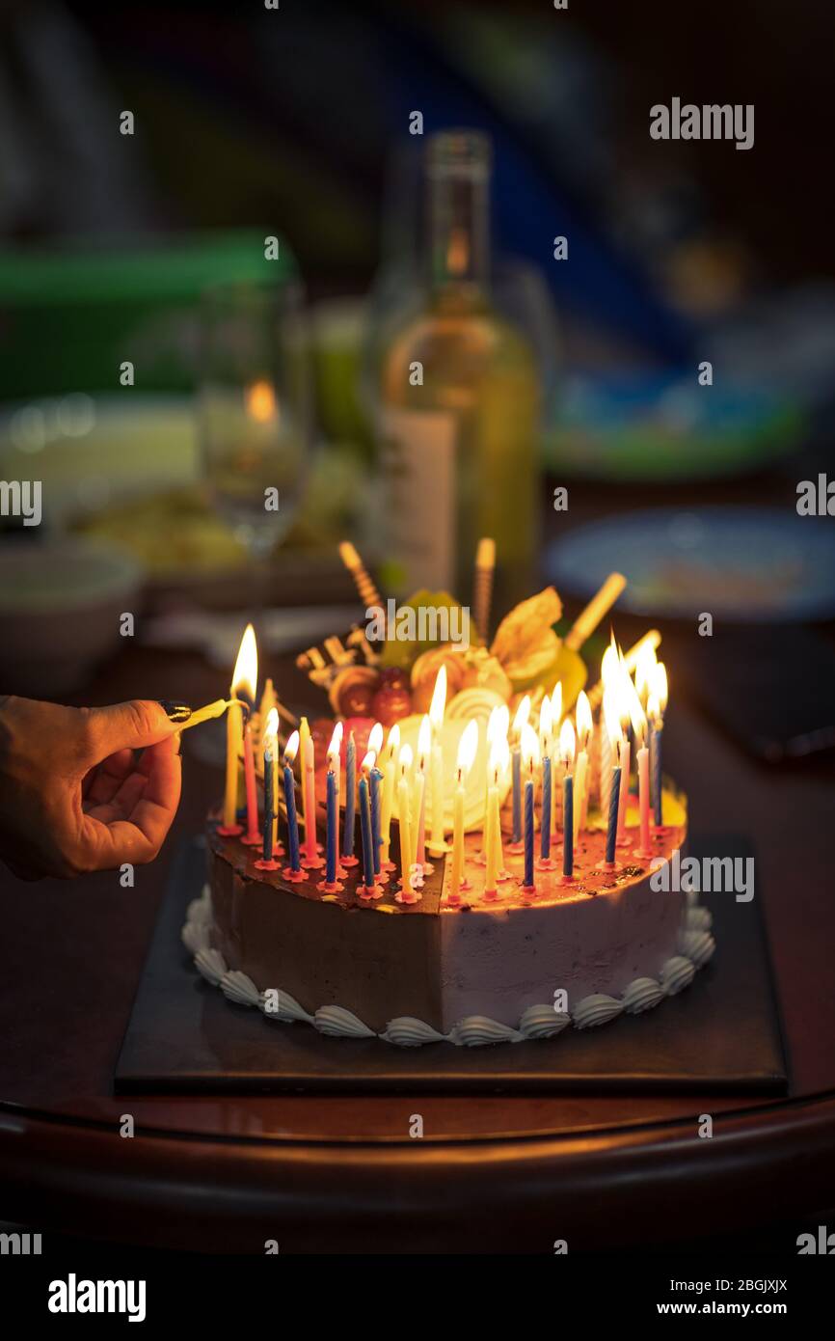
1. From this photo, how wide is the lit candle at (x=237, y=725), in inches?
0.3 inches
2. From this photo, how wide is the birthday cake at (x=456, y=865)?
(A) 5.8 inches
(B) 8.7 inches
(B) 8.7 inches
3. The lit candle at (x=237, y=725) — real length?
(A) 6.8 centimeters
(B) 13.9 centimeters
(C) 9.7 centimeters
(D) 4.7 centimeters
(C) 9.7 centimeters
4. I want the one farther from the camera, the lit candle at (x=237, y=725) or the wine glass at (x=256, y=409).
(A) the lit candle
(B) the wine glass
(B) the wine glass
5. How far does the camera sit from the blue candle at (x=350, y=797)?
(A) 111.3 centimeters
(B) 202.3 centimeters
(A) 111.3 centimeters
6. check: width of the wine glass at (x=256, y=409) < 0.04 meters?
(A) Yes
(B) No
(B) No
